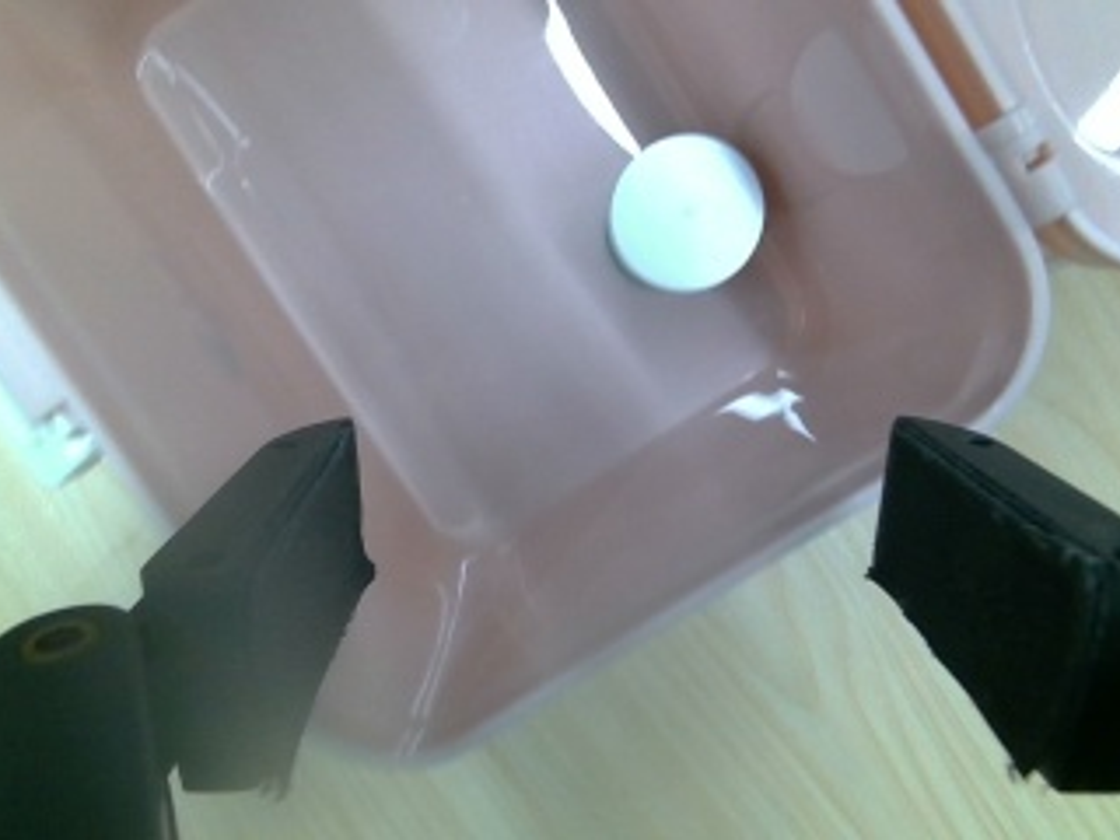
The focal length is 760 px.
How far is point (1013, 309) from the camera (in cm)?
13.4
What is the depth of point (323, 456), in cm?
8.8
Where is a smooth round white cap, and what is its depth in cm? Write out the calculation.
Location: (691, 194)
Opposite edges: (672, 287), (703, 136)
Size in pixels = sqrt((703 - 672)**2 + (287 - 136)**2) = 154 px
True size ~ 3.9 cm
Depth = focal length * true size / size in pixels = 760 * 3.9 / 154 = 19.2 cm
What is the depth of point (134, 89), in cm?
24.4
